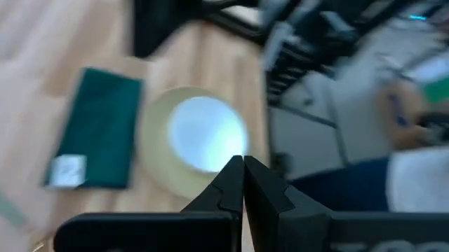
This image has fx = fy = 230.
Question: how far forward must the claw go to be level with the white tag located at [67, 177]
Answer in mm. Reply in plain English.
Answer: The gripper's remaining advance to be level with the white tag located at [67, 177] is 201 mm.

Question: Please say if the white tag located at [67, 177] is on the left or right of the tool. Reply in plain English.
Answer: To grasp the white tag located at [67, 177], the jaws have to slide left.

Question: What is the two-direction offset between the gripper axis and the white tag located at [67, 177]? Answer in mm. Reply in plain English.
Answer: In the end effector's frame, pointing the fingers straight at the white tag located at [67, 177] calls for a shift of 254 mm left and 134 mm down.

